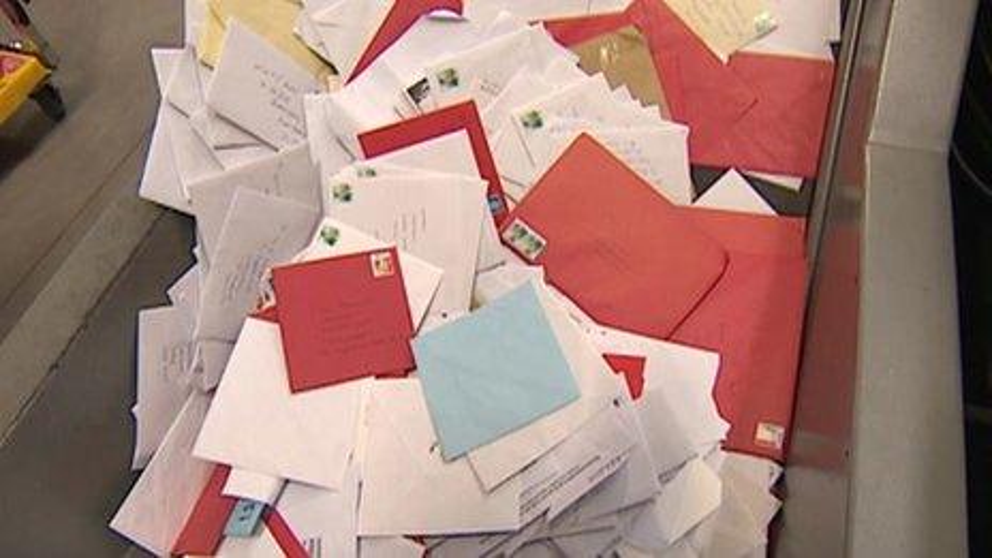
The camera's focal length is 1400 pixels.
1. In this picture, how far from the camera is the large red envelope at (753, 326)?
1.50m
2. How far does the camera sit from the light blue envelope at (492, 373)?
1.37m
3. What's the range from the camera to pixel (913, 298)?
1.12m
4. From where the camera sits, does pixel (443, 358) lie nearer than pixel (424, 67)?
yes
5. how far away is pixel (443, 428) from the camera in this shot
1.34m
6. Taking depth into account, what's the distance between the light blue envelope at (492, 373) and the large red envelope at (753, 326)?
0.31m
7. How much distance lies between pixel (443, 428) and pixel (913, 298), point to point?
0.46m
